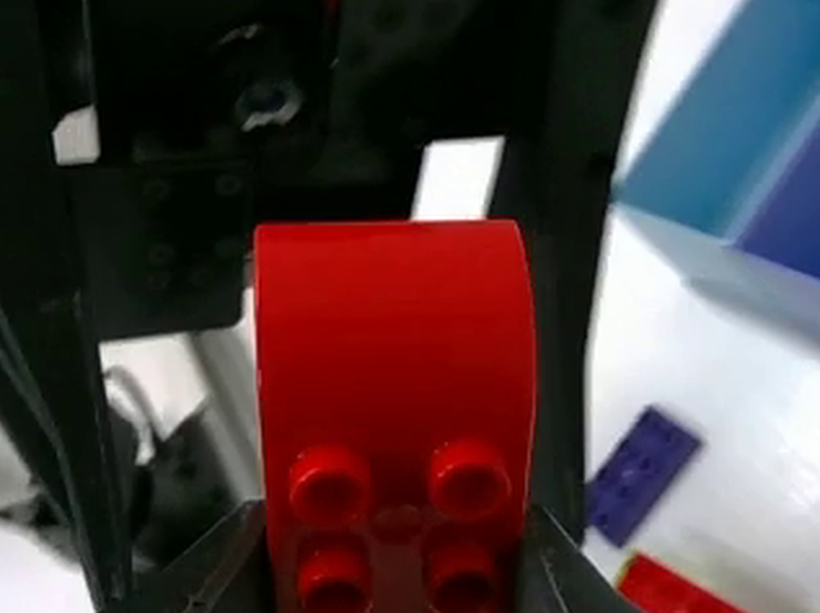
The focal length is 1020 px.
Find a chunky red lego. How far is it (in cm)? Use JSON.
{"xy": [386, 389], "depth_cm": 11.5}
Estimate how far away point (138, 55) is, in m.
0.19
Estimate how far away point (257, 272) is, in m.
0.11
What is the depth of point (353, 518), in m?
0.12
